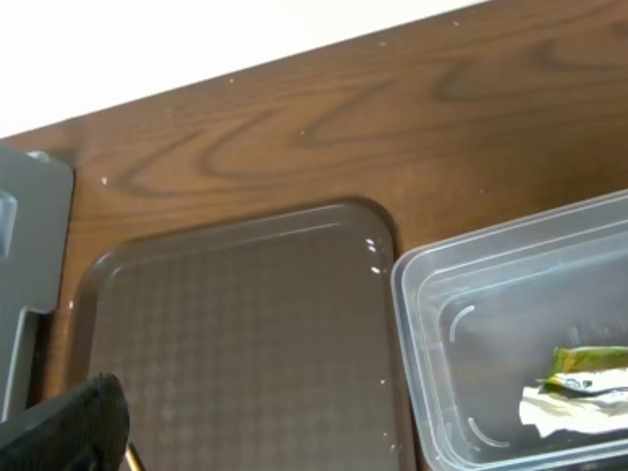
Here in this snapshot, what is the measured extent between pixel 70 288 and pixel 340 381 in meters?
0.292

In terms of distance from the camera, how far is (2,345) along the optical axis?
0.478 metres

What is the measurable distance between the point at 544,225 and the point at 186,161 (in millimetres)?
356

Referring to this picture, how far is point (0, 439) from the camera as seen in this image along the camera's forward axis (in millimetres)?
78

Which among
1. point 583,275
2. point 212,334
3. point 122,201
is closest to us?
point 583,275

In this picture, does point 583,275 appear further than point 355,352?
No

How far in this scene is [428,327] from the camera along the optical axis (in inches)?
14.97

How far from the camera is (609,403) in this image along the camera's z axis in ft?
0.986

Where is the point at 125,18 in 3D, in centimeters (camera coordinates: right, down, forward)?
(-17.1, -19.9, 50.3)

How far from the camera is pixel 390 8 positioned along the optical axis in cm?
49.5

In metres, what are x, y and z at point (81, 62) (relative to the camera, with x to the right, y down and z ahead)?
(-0.229, -0.173, 0.552)

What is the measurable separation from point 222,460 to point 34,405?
197mm

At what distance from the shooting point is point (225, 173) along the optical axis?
0.518 meters

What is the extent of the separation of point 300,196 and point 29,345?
28.0 centimetres

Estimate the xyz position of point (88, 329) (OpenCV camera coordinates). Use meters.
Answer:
(-0.204, 0.086, 0.509)

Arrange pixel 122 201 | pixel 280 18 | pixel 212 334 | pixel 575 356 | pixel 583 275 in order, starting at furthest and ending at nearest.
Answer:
pixel 122 201 → pixel 280 18 → pixel 212 334 → pixel 583 275 → pixel 575 356

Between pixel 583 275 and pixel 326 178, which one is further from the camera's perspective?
pixel 326 178

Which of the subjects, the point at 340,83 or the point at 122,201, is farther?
the point at 122,201

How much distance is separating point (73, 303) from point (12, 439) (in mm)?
479

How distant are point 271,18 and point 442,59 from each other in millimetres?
167

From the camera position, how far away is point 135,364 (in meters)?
0.477

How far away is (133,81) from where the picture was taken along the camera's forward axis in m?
0.580

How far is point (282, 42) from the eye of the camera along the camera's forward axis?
20.96 inches
